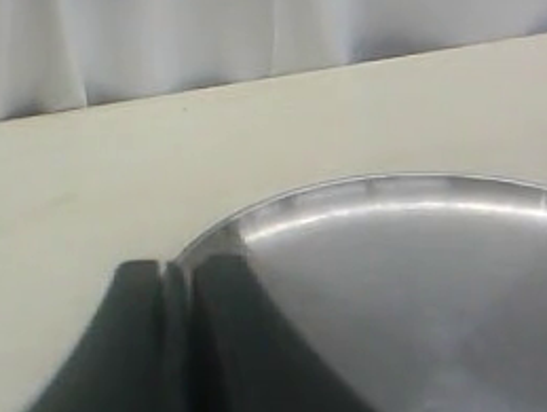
nearer the camera? pixel column 311, row 184 or pixel column 167, row 347
Return JSON. Answer: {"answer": "pixel column 167, row 347"}
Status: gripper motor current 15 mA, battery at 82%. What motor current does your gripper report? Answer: My gripper reports a motor current of 15 mA.
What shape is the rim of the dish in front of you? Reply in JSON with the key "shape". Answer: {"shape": "round"}
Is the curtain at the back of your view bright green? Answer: No, it's whitish.
Let me know the depth of pixel column 131, row 222. Report lengths in cm. Return JSON. Answer: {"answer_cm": 55.6}
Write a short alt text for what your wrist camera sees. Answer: A dark gripper reaches toward the edge of a shiny metal dish on a pale table, with a white curtain behind.
What depth does the camera see pixel column 421, row 222 at, in cm? Return JSON. Answer: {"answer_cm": 52.9}
Depth estimate for the metal plate near column 520, row 343, please. Report lengths in cm. Return JSON. Answer: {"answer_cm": 44.3}
